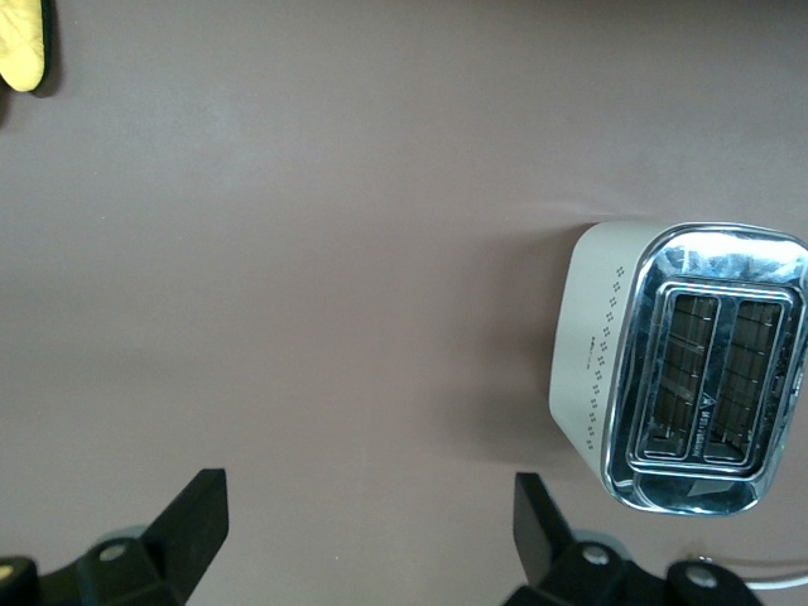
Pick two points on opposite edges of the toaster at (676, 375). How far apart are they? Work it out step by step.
Actual size ~ 24.5 cm
Opposite edges: (657, 510), (698, 224)
Apparent size = sqrt((698 - 657)**2 + (510 - 224)**2) = 289 px
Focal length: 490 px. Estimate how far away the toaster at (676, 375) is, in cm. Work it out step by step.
Depth = focal length * actual size / apparent size = 490 * 24.5 / 289 = 41.5 cm
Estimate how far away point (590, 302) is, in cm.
46.5
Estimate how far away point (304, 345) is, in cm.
56.7
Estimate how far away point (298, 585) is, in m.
0.623
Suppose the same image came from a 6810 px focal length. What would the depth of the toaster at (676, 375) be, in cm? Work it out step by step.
Depth = focal length * actual size / apparent size = 6810 * 24.5 / 289 = 577.3 cm
